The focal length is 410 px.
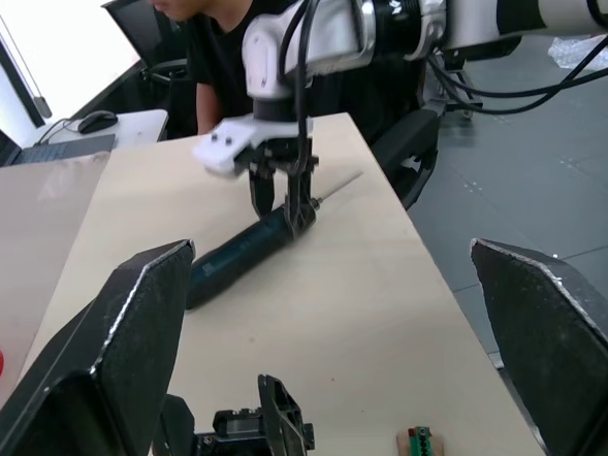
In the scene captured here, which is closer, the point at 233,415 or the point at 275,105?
the point at 233,415

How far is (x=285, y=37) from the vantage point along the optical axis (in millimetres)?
304

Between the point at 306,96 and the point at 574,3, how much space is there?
18.4 cm

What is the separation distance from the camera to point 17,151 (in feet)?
3.533

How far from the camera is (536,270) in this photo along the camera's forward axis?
7.7 cm

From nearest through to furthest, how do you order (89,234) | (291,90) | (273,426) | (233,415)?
(273,426)
(233,415)
(291,90)
(89,234)

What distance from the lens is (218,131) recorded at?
33.9 centimetres

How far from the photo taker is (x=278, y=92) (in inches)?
12.94

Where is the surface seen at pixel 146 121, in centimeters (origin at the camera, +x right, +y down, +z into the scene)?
(-43.5, -29.4, 110.8)

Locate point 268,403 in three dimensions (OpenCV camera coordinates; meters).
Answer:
(-0.013, 0.064, 0.147)

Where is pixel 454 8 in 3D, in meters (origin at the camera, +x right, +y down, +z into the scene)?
(0.115, -0.168, 0.308)

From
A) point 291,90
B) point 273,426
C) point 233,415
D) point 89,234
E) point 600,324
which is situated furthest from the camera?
point 89,234

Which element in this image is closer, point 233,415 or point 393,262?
point 233,415

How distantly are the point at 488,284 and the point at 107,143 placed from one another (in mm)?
1095

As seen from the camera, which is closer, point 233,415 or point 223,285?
point 233,415

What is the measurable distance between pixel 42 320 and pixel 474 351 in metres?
0.377

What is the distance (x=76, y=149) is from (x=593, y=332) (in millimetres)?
1173

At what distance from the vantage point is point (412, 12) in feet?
1.009

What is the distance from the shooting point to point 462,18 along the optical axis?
1.004 ft

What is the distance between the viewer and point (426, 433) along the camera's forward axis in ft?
0.803

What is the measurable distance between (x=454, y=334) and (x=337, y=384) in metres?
0.097

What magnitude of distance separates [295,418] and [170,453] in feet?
0.183

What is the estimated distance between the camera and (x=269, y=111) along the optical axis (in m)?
0.339
